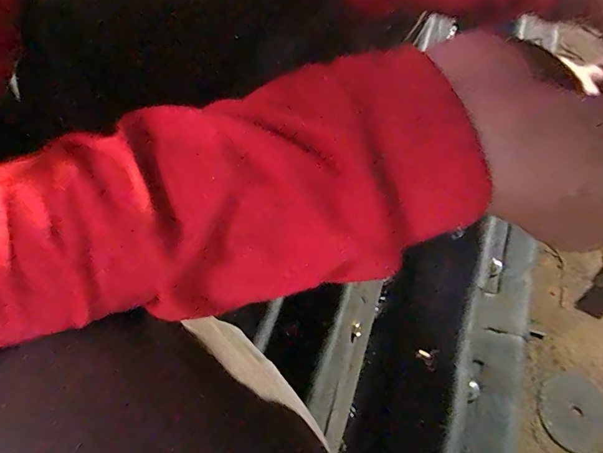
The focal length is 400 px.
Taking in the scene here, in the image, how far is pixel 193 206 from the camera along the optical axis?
135mm

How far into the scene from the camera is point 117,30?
302 mm

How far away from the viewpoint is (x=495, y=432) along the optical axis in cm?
31.5

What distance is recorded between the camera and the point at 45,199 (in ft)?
0.44

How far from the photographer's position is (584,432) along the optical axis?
1.943ft

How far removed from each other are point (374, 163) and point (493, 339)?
29.0 centimetres

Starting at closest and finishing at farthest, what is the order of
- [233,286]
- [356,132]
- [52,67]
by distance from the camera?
1. [356,132]
2. [233,286]
3. [52,67]

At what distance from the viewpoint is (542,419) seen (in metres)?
0.59

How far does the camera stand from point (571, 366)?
631 millimetres

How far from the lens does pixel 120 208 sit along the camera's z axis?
13.0cm

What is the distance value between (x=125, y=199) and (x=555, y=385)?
0.68 m

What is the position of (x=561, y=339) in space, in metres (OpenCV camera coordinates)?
(0.381, 0.167, 0.643)

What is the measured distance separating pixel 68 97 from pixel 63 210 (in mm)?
222

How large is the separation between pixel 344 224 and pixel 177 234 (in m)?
0.05

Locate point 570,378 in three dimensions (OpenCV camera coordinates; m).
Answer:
(0.384, 0.219, 0.625)

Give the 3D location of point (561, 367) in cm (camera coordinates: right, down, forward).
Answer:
(37.3, 20.4, 62.9)

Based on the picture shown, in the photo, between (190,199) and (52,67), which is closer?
(190,199)

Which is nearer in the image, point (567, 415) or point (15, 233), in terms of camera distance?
point (15, 233)

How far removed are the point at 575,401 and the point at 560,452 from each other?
0.08 meters

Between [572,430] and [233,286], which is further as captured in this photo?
[572,430]

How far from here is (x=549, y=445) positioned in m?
0.57

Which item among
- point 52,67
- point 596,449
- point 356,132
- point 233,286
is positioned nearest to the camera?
point 356,132

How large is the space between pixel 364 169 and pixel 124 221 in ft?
0.26
